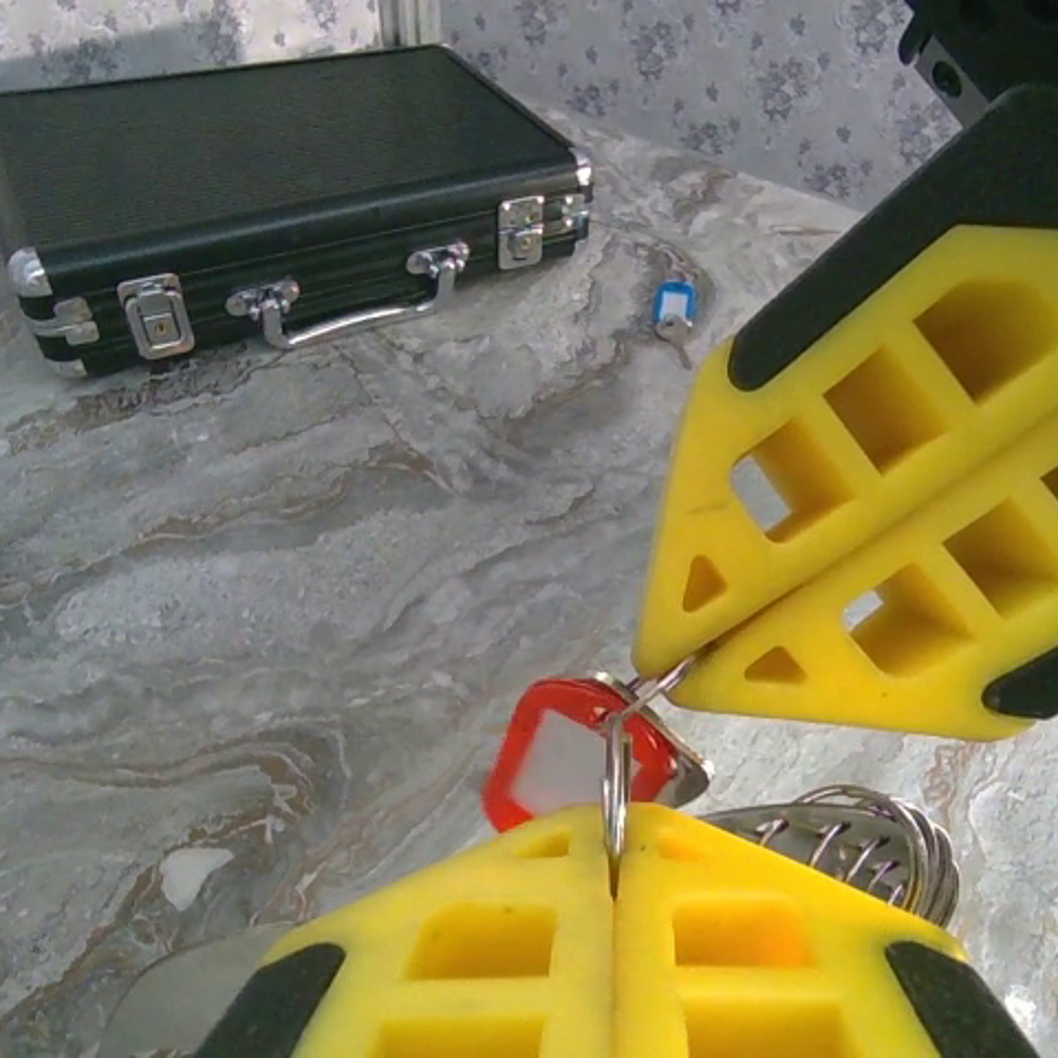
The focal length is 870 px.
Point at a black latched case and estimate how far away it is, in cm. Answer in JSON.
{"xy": [294, 203], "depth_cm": 42.3}
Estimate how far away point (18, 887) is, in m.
0.266
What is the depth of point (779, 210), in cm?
60.9
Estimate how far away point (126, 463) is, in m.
0.389
